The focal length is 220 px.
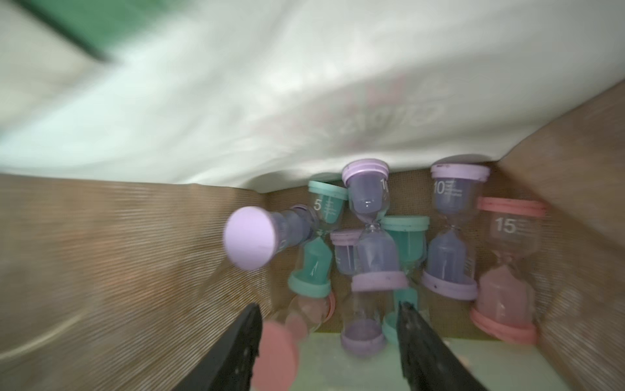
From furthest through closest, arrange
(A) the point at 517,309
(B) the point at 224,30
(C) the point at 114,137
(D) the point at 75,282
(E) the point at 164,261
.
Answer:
(A) the point at 517,309
(E) the point at 164,261
(D) the point at 75,282
(C) the point at 114,137
(B) the point at 224,30

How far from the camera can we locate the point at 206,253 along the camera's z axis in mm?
175

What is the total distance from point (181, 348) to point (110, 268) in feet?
0.249

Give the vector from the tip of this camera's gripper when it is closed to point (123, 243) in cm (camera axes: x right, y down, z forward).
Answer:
(-10.6, -2.6, 1.8)

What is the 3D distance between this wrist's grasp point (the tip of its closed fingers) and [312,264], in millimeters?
101

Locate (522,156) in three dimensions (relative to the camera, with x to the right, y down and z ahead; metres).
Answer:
(0.148, -0.024, 0.158)

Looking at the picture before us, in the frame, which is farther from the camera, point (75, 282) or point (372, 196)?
point (372, 196)

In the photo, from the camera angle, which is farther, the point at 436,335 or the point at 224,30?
the point at 436,335

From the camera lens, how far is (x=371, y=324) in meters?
0.197

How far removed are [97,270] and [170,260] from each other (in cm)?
4.2

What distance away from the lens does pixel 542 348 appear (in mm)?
158

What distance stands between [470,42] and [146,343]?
20.0 centimetres

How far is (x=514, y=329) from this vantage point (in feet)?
0.517

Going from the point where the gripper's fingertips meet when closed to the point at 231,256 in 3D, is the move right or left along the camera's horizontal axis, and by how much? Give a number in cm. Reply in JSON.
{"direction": "left", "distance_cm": 6.7}

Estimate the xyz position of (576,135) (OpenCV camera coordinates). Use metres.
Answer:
(0.133, -0.027, 0.112)

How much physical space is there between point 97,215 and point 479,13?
15.9cm

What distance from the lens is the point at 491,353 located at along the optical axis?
0.558ft

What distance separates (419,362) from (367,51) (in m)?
0.098

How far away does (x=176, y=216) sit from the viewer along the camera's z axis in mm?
143

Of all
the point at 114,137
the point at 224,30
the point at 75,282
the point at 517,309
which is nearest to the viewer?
the point at 224,30

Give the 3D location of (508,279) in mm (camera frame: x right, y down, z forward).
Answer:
(148, 64, 171)

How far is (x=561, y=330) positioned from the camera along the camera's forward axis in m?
0.152

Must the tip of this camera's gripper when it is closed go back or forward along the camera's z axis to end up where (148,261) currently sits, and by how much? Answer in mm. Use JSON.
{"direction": "forward", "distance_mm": 33}

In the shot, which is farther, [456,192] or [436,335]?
[456,192]

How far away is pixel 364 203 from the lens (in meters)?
0.185

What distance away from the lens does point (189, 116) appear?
71 millimetres

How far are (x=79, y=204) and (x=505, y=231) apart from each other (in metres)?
0.256
